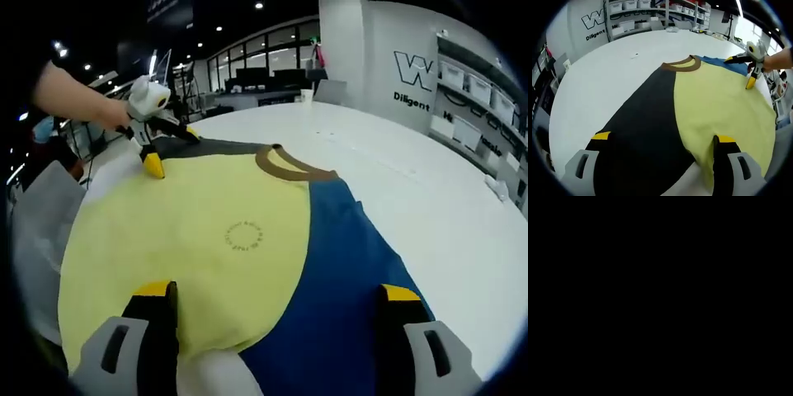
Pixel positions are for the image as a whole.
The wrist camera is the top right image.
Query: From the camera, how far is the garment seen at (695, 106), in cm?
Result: It's 14.5 centimetres away.
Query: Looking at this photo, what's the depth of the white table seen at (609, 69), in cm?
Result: 23.0 centimetres from the camera.
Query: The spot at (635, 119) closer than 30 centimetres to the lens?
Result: yes
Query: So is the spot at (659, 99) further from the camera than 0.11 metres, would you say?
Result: yes
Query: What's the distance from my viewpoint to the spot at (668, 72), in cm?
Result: It's 20.3 centimetres away.
